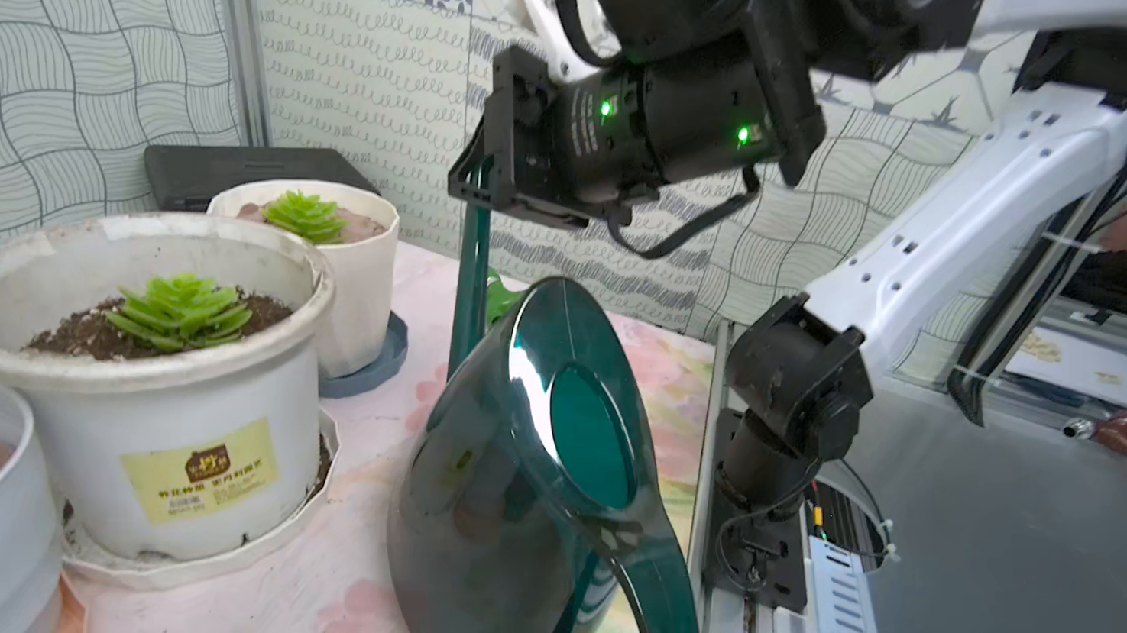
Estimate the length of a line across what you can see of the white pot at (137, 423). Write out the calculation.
True size ≈ 18.3 cm
Edge pixels: (106, 547), (134, 215)
Size in the image = √((134 − 106)² + (547 − 215)²) = 333 px
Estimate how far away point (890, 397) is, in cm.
59.6
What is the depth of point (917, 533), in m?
0.425
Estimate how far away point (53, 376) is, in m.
0.209
